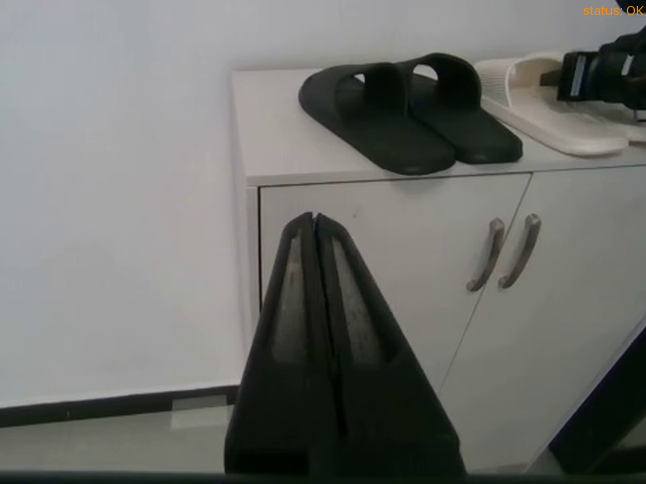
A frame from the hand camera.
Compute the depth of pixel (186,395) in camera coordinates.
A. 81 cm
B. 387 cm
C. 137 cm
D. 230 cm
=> A
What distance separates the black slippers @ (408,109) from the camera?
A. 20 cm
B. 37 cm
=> B
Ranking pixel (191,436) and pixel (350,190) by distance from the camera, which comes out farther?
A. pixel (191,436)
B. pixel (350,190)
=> A
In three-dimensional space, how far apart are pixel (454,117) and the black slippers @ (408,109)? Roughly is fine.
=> 4 cm
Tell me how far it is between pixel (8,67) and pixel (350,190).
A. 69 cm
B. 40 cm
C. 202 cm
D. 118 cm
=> B
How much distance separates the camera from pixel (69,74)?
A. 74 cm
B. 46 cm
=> B
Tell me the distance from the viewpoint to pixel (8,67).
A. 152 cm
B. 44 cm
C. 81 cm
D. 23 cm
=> B
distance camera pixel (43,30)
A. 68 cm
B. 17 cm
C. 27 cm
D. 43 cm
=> D
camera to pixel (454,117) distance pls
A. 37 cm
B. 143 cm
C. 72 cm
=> A
